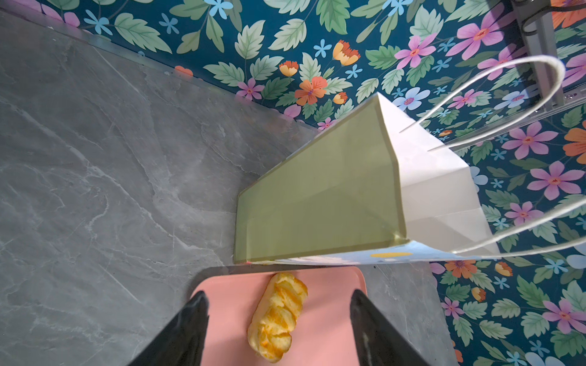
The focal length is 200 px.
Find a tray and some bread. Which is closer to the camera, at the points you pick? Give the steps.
Tray: pixel (322, 342), depth: about 37.0 cm
Bread: pixel (279, 308), depth: about 30.2 cm
Compare the depths: 30.2 < 37.0
Closer: bread
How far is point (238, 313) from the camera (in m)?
0.303
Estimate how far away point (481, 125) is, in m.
0.653
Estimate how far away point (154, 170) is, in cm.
30.0
